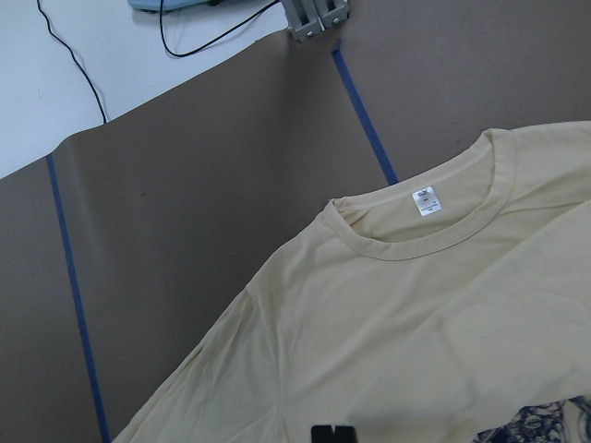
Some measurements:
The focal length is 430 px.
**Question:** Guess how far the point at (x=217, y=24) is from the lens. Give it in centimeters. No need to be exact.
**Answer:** 66 centimeters

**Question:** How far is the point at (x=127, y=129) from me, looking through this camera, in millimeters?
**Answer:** 547 millimeters

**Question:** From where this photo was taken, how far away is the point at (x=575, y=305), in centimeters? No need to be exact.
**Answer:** 37 centimeters

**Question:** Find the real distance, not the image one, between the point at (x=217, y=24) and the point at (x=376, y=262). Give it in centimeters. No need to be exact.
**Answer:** 47 centimeters

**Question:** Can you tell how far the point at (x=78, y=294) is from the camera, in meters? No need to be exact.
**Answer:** 0.52 meters

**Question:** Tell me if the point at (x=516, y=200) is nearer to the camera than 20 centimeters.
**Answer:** No

